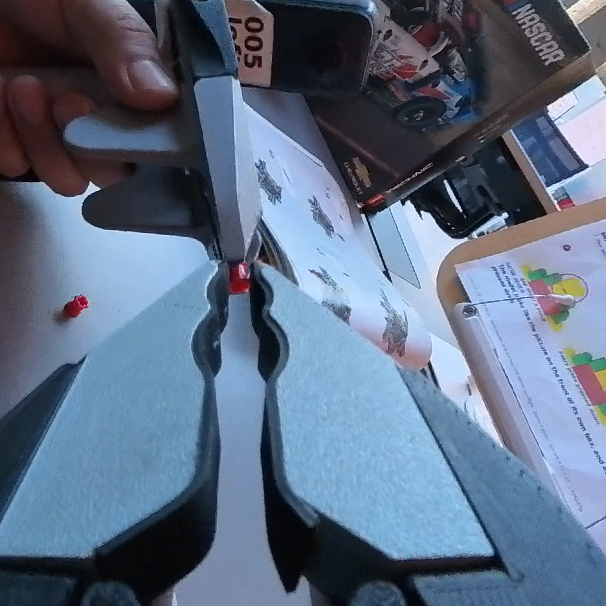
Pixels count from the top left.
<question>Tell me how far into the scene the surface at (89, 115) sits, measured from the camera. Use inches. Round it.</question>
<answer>7 in.</answer>
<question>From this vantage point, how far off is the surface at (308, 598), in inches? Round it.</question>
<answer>11 in.</answer>
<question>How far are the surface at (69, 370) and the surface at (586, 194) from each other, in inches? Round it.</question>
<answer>167 in.</answer>
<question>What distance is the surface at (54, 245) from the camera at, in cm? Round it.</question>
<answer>24 cm.</answer>
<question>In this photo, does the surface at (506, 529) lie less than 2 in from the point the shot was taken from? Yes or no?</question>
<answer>No.</answer>
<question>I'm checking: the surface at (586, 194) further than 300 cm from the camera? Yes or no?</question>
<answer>Yes.</answer>
